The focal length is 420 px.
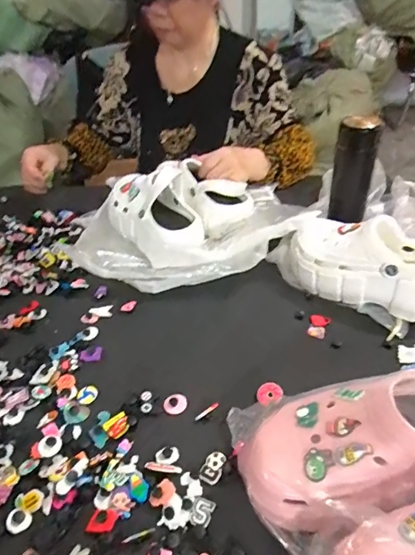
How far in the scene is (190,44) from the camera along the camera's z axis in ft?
3.027

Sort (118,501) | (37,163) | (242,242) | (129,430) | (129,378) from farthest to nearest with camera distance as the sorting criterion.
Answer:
(37,163)
(242,242)
(129,378)
(129,430)
(118,501)

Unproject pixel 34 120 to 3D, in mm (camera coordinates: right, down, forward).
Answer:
(-1016, -918, 2493)

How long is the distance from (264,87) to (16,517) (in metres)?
0.917

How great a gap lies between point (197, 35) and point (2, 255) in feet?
1.951

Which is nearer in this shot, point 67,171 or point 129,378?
point 129,378

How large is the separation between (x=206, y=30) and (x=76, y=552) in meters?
0.944

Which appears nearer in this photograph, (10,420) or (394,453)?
(394,453)

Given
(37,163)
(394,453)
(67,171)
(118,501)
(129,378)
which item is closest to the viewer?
(394,453)

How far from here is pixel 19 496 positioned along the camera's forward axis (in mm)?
414

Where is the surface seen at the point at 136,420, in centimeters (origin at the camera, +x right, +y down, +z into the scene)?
(-8.3, 16.6, 47.6)

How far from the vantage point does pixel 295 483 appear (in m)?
0.337

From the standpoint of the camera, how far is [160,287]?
2.089ft

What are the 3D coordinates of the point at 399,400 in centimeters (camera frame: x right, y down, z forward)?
(16.2, 10.4, 34.6)

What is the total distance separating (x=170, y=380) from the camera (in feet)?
1.680

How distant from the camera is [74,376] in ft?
1.758

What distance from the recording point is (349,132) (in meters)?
0.642

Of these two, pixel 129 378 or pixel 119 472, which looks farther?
pixel 129 378

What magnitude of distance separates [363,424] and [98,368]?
340mm

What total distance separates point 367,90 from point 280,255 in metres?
2.333

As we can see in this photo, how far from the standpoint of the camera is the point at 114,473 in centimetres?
42.1

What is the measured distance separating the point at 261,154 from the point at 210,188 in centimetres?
15.0

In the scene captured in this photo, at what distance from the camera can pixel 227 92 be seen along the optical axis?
103.3 cm
